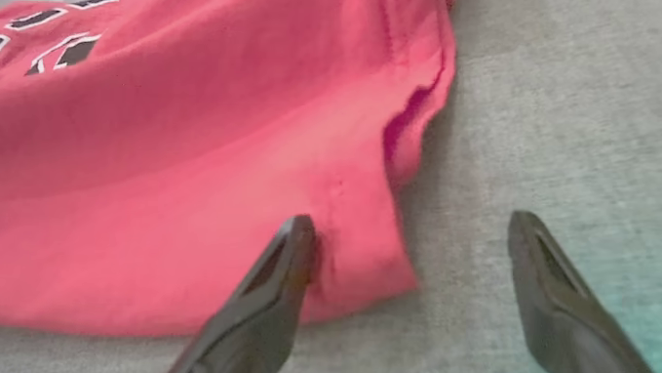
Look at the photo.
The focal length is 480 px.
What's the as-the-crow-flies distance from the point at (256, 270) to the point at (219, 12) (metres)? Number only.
0.100
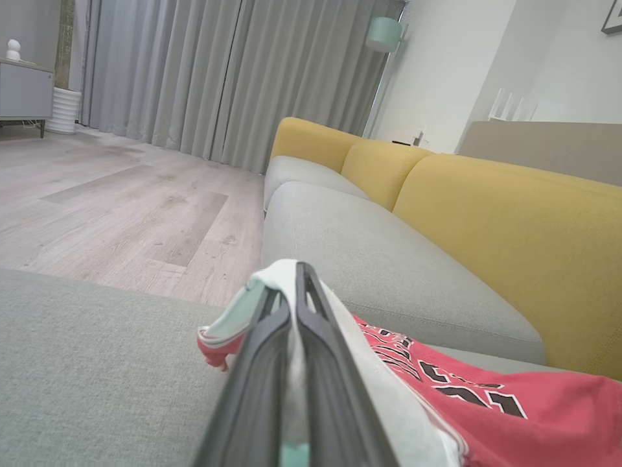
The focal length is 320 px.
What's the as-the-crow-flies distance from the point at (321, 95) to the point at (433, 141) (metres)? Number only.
1.698
